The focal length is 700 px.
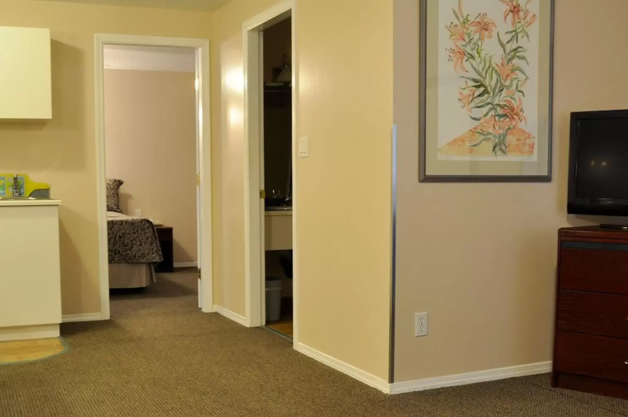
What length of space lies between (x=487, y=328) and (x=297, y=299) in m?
1.12

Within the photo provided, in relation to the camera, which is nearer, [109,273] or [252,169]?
[252,169]

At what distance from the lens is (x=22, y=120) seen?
15.5 ft

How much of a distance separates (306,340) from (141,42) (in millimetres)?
2582

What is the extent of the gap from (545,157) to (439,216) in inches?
27.7

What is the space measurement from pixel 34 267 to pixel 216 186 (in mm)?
1559

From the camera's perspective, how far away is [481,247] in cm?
352

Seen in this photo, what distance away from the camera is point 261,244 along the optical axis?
4863 mm

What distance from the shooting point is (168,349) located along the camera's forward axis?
4.17 metres

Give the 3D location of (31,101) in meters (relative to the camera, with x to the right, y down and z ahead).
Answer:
(-1.87, -0.71, 4.54)

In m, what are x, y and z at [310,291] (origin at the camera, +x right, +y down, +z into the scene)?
(-0.02, 0.47, 3.98)

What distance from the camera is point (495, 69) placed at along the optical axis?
3.49 m

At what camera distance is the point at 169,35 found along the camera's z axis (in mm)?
5249

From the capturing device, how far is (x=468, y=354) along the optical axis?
3510 mm

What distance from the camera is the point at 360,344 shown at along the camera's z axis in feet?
11.6

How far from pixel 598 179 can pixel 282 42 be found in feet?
9.91

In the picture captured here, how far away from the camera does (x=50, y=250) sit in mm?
4396

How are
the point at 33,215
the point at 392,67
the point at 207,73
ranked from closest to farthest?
the point at 392,67
the point at 33,215
the point at 207,73

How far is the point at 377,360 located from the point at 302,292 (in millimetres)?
817

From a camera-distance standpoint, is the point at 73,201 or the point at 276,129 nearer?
the point at 73,201

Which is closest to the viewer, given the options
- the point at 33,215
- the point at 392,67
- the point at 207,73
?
the point at 392,67

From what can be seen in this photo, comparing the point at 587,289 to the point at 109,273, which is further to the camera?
the point at 109,273

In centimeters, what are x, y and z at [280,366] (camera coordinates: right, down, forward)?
(-18, 86, 378)
